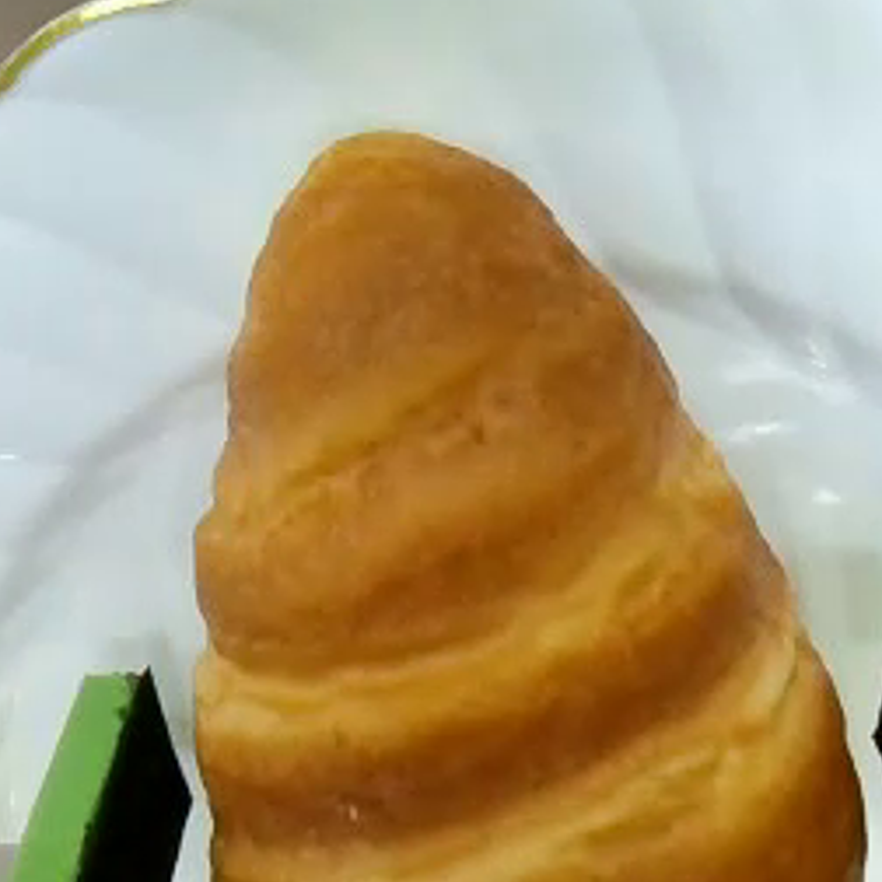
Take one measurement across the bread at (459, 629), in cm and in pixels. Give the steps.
Physical size ≈ 5.7 cm
Edges: (213, 636), (797, 621)
Size in pixels = √((797 - 213)² + (636 - 621)²) = 584 px
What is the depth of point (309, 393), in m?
0.110
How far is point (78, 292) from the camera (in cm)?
12.9
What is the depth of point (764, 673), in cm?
11.3
